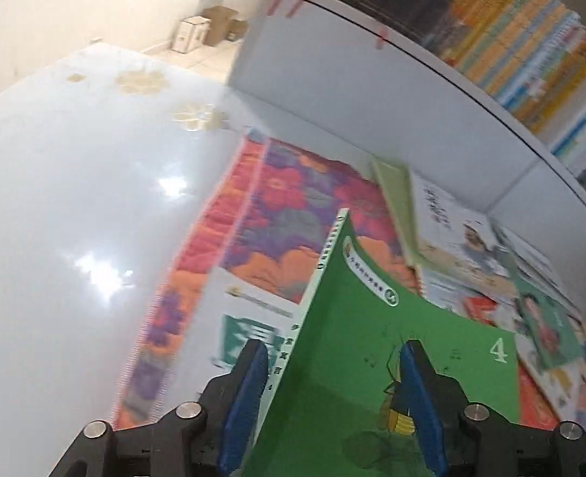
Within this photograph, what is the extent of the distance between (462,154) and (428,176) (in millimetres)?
69

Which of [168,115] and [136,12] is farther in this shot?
[136,12]

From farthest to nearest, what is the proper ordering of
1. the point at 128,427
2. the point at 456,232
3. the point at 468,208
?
the point at 468,208 → the point at 456,232 → the point at 128,427

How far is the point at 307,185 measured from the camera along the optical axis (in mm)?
353

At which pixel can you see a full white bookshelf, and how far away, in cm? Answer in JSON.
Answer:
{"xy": [525, 55], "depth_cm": 36.8}

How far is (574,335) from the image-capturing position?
39.8 cm

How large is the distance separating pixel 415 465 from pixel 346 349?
7.3 centimetres

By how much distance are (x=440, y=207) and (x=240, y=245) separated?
321mm

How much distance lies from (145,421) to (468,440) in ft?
0.574

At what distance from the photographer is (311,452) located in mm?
110

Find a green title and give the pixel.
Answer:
(251, 334)

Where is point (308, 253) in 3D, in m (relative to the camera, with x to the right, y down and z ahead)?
(0.013, 0.013, 0.291)

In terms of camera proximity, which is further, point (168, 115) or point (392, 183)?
point (392, 183)

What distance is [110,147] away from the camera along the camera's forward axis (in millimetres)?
294

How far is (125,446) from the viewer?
0.065 meters

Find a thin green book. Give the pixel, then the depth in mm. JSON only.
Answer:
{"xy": [380, 442], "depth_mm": 128}

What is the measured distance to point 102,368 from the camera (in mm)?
171

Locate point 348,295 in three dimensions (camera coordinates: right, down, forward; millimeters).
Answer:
(27, 28, 157)

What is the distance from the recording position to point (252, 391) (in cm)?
9.0

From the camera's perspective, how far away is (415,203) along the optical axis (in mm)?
419

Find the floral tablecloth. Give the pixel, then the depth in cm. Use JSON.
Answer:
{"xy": [294, 205], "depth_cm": 32.3}
